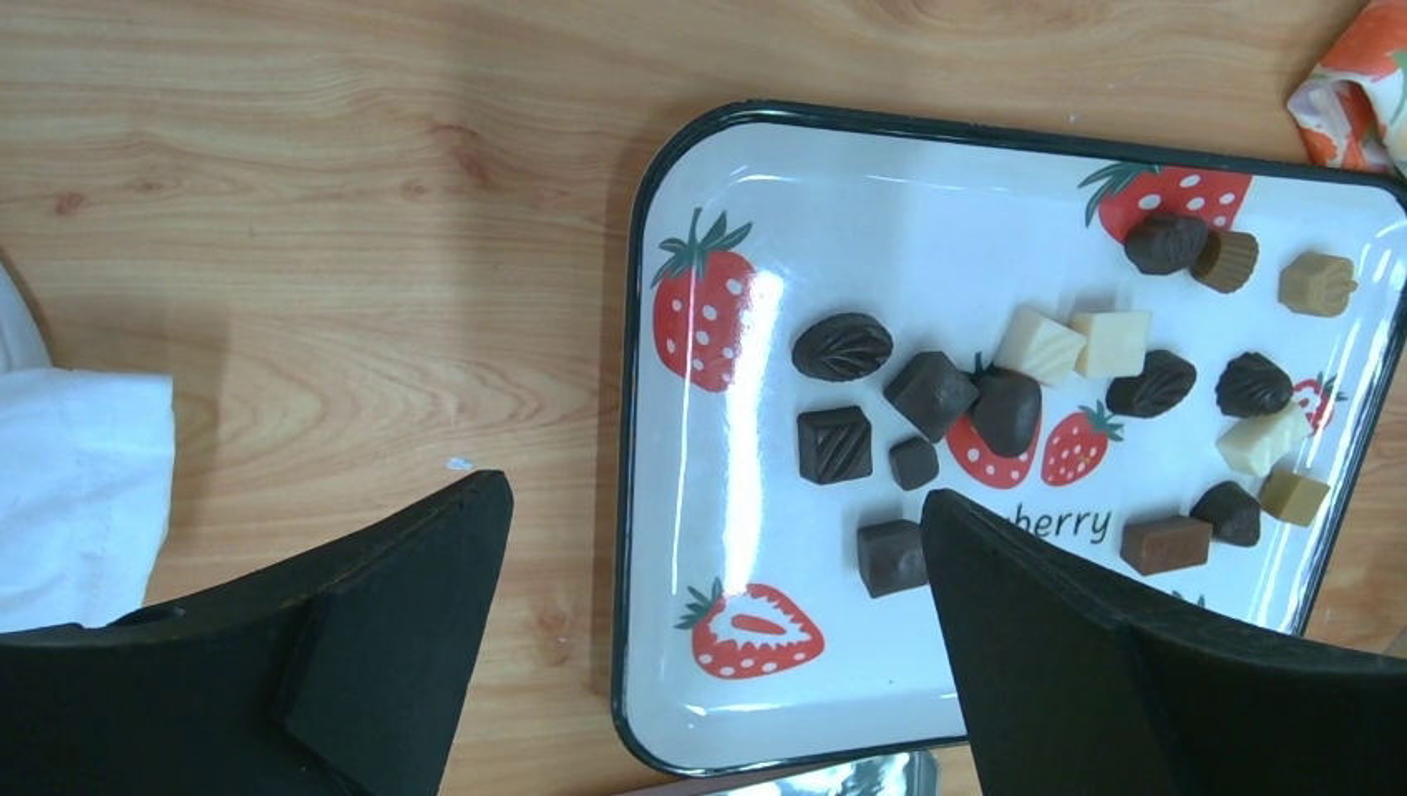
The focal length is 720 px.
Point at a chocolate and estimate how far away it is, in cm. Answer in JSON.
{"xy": [842, 349], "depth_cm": 26.1}
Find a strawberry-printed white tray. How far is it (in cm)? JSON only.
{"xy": [818, 211], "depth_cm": 25.6}
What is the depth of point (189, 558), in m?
0.244
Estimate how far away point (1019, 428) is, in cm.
28.2
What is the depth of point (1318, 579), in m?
0.357
